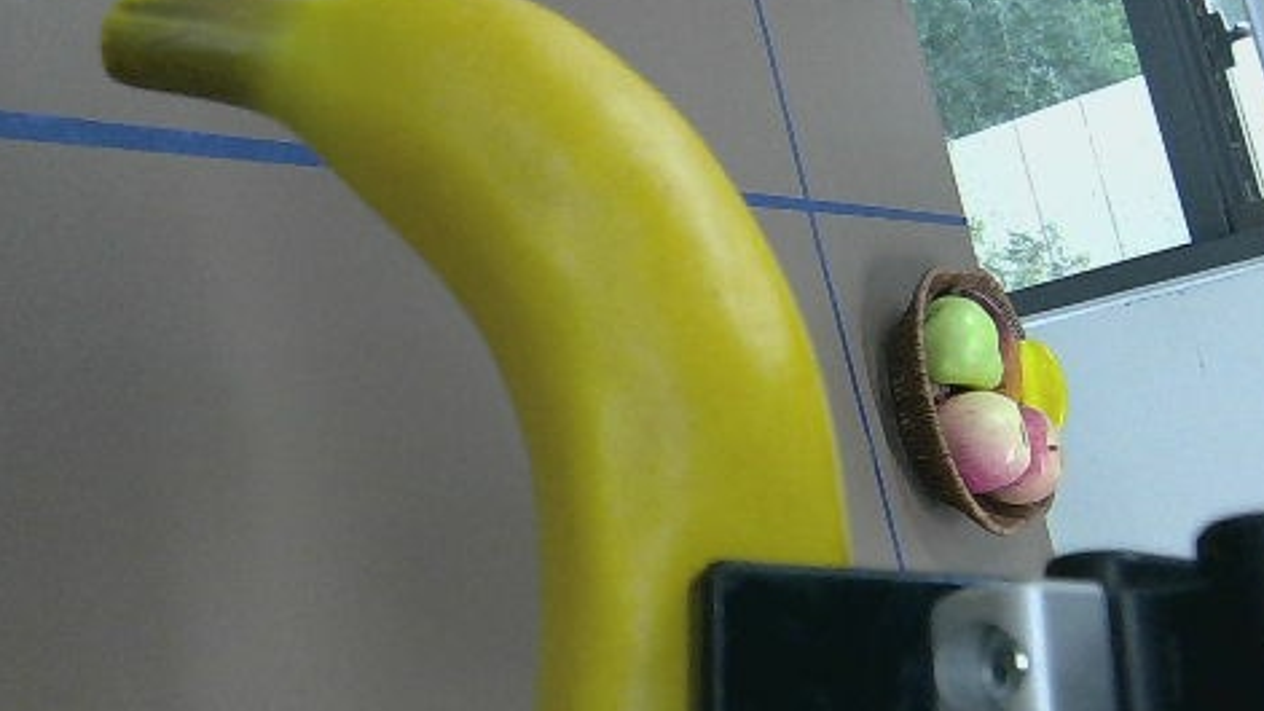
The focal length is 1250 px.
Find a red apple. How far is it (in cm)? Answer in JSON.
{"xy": [986, 441], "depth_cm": 96.7}
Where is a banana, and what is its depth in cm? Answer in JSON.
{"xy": [562, 199], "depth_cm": 15.6}
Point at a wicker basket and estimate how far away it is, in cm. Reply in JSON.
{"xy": [913, 390], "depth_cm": 98.0}
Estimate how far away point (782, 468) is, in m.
0.15
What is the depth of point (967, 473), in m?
0.98
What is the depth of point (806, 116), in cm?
99.2
